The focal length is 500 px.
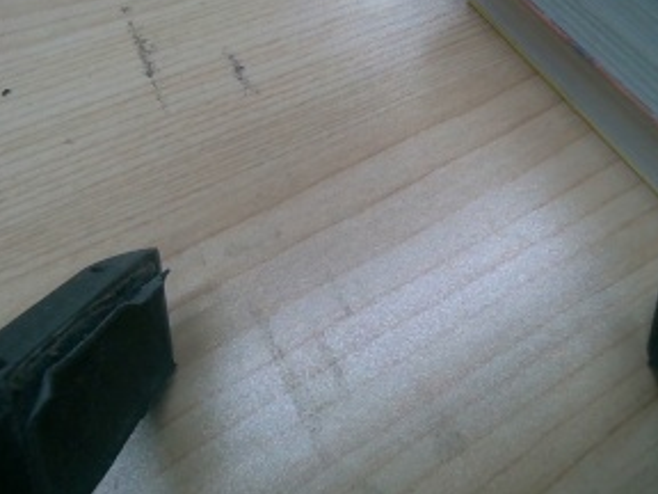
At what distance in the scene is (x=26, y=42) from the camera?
0.460 ft

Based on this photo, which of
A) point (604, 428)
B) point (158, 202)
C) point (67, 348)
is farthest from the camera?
point (158, 202)

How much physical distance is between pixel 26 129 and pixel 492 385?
125 mm

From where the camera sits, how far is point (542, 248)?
10.5 centimetres

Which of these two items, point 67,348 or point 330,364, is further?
point 330,364

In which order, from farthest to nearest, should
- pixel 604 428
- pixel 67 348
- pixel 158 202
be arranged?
pixel 158 202 > pixel 604 428 > pixel 67 348

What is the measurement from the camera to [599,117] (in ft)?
0.373

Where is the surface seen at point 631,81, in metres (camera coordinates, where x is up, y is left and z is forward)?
(0.034, -0.063, 0.098)

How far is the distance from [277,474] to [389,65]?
0.329 feet

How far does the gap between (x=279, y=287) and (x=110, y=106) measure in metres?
0.068

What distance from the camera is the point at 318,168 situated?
0.384ft

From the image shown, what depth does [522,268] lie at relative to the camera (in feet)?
0.339

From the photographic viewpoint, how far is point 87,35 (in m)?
0.140

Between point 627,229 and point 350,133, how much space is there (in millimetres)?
67

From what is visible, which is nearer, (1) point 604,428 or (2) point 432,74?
(1) point 604,428

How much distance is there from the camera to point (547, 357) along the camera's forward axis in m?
0.095

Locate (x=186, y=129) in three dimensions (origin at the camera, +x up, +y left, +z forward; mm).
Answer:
(29, 35, 124)

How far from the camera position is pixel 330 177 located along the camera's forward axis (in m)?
0.116

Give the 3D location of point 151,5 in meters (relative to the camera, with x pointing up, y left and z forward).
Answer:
(0.069, 0.051, 0.144)

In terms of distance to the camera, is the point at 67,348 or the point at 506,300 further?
the point at 506,300

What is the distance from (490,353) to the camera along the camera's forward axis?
0.096m

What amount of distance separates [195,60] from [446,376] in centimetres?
10.3

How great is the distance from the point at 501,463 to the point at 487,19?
0.367ft
